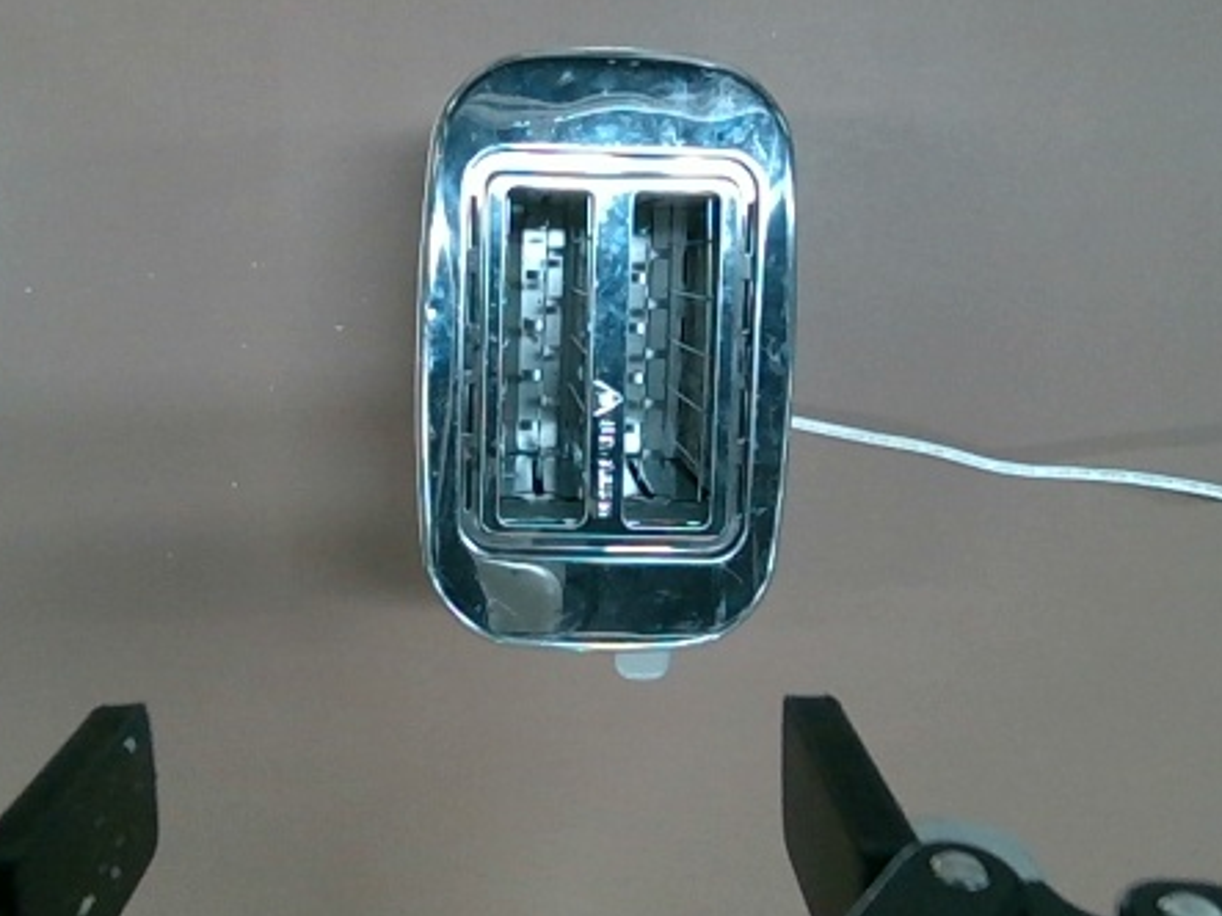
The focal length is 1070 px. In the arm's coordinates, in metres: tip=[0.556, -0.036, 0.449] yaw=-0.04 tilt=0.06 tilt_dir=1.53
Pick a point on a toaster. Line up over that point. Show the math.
Toaster: pixel (608, 379)
Where the gripper would land: (506, 437)
Gap right in the image ≈ 0.043 m
Gap up in the image ≈ 0.024 m
Image right, in the arm's axes = (cos(yaw), sin(yaw)) = (cos(-0.04), sin(-0.04)) = (0.999, -0.040)
Image up, in the arm's axes = (-sin(yaw), cos(yaw)) = (0.040, 0.999)
Move = gap right × image right + gap up × image up = 0.043 × (0.999, -0.040) + 0.024 × (0.040, 0.999) = (0.044, 0.022) m
New position = tip + move = (0.556, -0.036) + (0.044, 0.022) = (0.600, -0.014) m
Distance to move = √(0.044² + 0.022²) = 0.049 m
Lined up before the move (within 0.02 m)? 0.049 ≥ 0.02, so no
